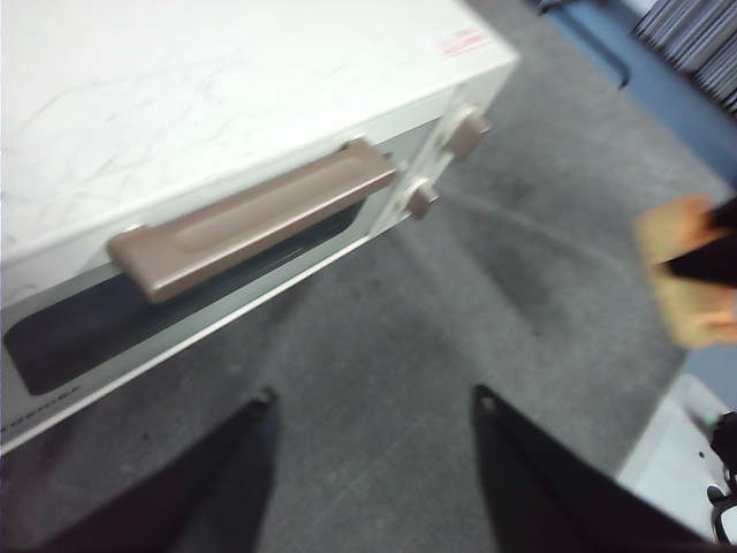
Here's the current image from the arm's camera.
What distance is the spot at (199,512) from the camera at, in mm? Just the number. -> 78
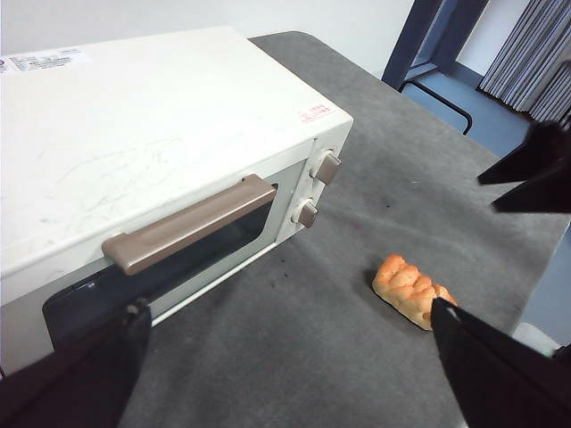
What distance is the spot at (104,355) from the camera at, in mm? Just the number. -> 99
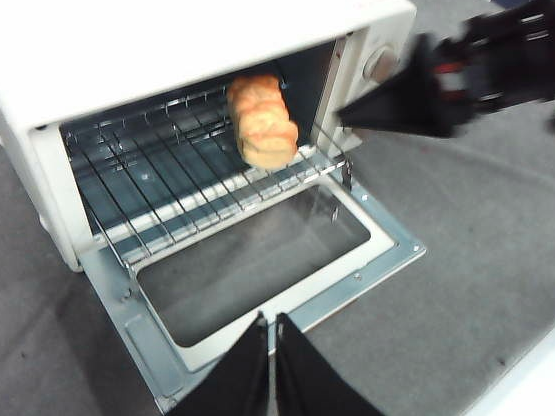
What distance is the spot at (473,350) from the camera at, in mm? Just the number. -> 443
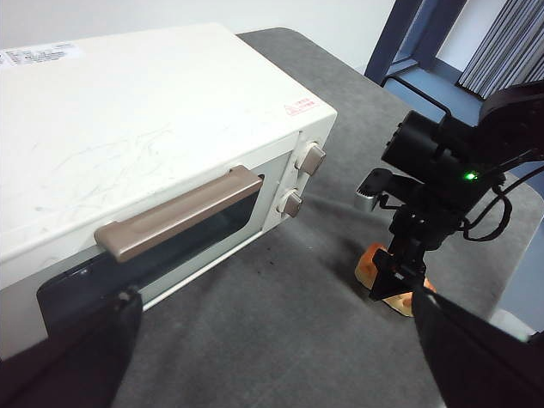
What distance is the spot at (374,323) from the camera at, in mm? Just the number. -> 492
